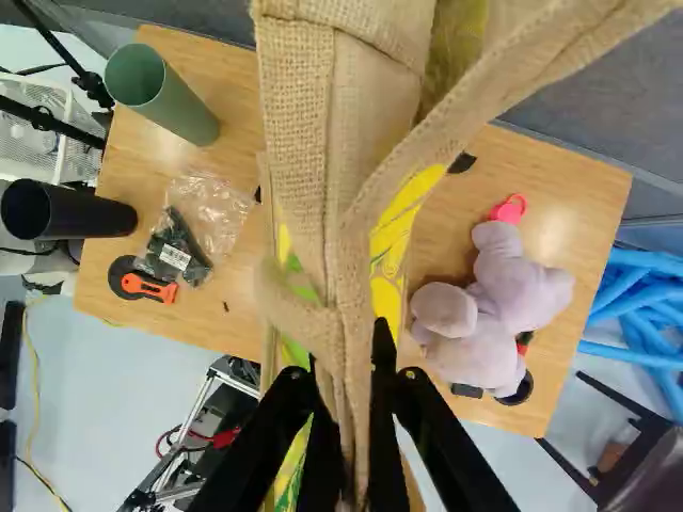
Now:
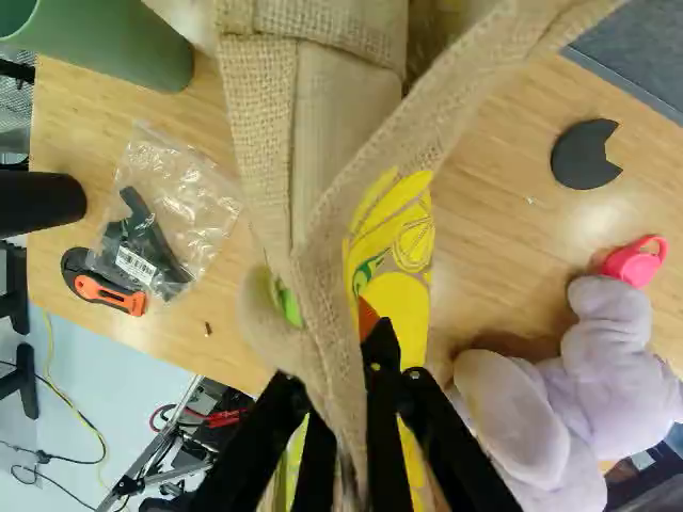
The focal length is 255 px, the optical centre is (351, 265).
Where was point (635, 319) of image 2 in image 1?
[508, 238]
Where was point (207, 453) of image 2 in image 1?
hidden
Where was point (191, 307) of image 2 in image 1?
[212, 291]
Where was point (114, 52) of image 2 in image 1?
[184, 118]
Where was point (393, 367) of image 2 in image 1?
on the gripper
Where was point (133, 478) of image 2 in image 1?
[144, 491]
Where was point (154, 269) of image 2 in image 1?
[189, 257]
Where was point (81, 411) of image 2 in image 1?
[65, 492]
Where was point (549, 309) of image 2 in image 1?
[465, 253]
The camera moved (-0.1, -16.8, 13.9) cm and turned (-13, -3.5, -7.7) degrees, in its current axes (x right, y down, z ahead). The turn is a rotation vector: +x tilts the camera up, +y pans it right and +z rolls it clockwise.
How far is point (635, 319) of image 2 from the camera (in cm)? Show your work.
Same point in image 1: (508, 238)
Lens distortion: too large to triangulate
Depth by eye: about 27.6 cm
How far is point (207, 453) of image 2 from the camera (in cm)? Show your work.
Same point in image 1: hidden, so can't triangulate
Depth by eye: about 83.4 cm
